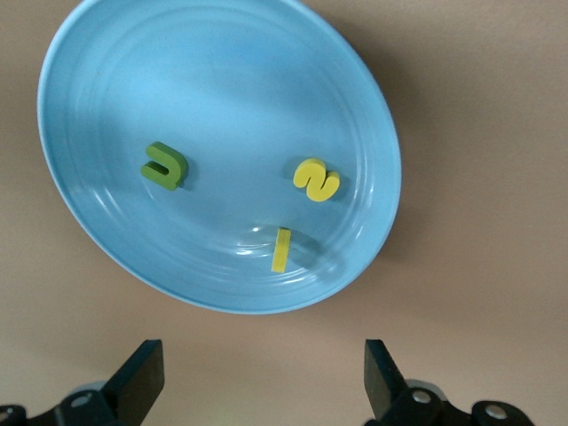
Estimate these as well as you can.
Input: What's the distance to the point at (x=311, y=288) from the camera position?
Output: Roughly 22.3 centimeters
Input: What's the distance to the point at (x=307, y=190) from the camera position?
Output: Roughly 19.3 centimeters
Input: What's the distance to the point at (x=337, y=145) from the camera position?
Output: Roughly 18.3 centimeters
